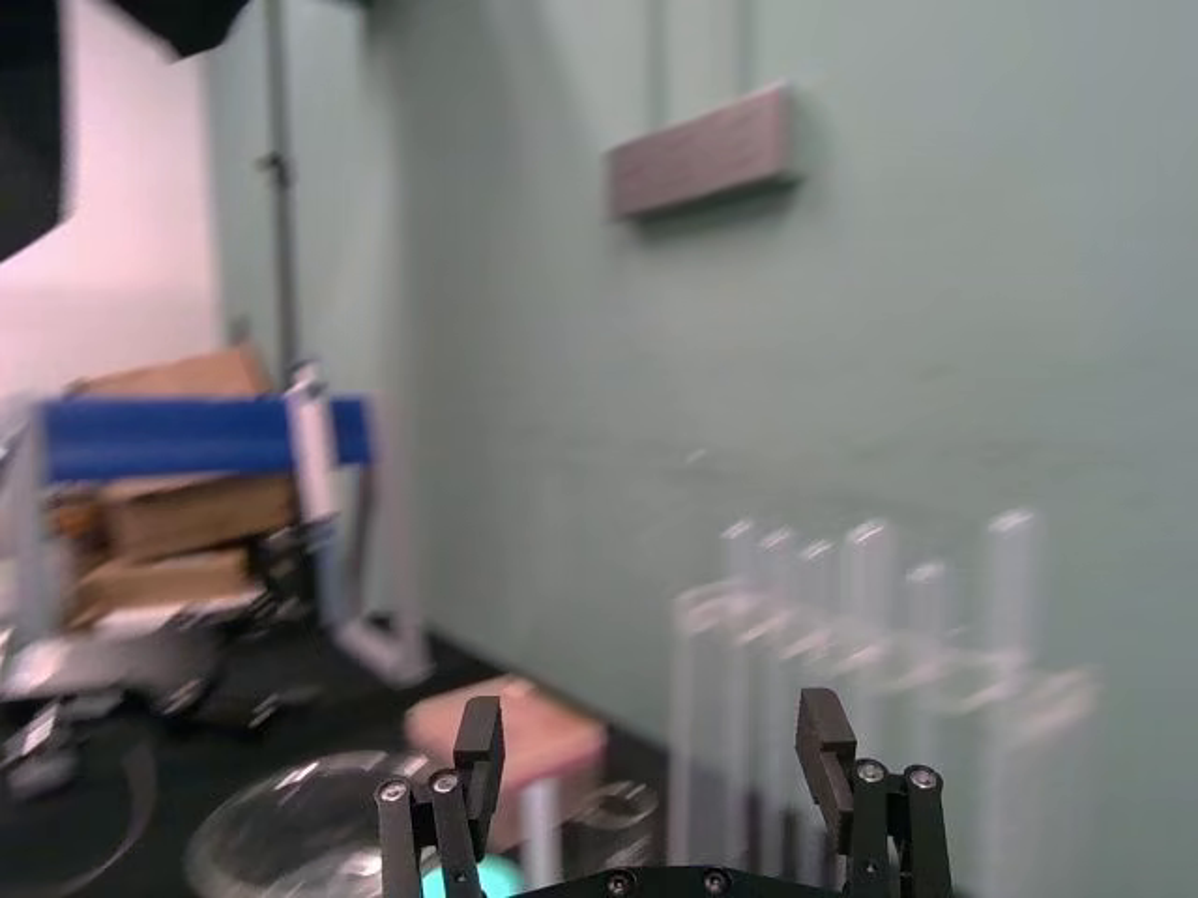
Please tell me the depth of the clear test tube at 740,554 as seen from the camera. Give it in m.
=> 0.32
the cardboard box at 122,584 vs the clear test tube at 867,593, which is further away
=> cardboard box
